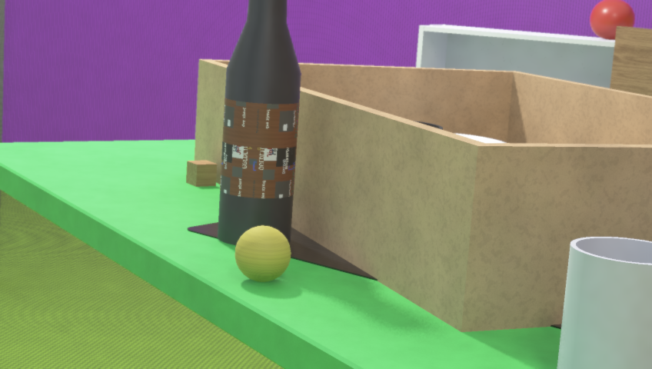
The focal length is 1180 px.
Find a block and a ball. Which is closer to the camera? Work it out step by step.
Block: at (201, 173), depth ≈ 118.8 cm
Ball: at (262, 254), depth ≈ 81.9 cm
Compare the depths: 81.9 < 118.8
Closer to the camera: ball
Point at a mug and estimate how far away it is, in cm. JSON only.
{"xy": [607, 305], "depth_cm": 63.3}
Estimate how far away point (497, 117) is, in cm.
141.6
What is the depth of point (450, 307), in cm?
76.4
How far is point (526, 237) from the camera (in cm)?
75.7
